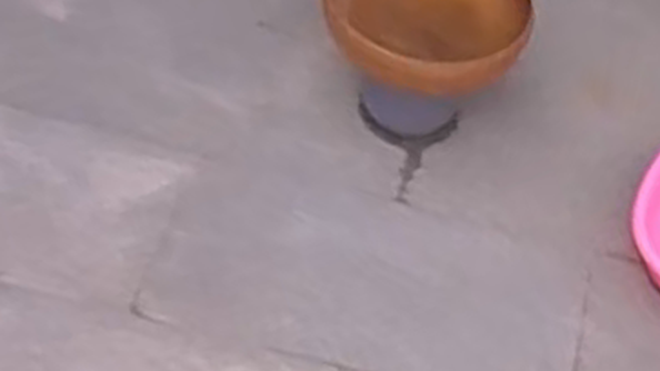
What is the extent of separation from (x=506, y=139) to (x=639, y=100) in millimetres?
225

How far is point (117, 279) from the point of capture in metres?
1.622

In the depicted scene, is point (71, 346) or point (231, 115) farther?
point (231, 115)

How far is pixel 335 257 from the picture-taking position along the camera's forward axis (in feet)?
5.451

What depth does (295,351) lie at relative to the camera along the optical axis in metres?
1.564

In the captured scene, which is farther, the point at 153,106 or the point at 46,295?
the point at 153,106

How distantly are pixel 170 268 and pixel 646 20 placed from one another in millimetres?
893

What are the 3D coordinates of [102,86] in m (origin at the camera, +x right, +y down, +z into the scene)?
(-0.350, -0.153, 1.843)

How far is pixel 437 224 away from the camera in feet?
5.587

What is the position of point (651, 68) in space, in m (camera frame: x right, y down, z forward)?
(0.520, -0.190, 1.876)

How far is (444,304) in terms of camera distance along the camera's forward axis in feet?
5.299

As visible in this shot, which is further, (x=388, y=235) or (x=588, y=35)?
(x=588, y=35)

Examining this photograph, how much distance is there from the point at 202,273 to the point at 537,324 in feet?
1.533

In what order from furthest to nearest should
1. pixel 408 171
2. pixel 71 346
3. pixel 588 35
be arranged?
1. pixel 588 35
2. pixel 408 171
3. pixel 71 346

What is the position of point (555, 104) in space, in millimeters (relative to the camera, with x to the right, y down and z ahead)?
(358, -129, 1852)

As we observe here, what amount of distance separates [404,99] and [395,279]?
11.67 inches

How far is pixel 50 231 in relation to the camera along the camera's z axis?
1.670 metres

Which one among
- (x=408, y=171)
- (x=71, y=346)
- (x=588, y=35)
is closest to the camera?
(x=71, y=346)

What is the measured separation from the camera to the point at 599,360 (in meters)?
1.562

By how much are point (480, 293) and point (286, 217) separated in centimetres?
30.4

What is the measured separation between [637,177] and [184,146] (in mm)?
686

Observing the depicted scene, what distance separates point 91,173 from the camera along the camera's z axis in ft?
5.698

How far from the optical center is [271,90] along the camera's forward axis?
6.094 ft
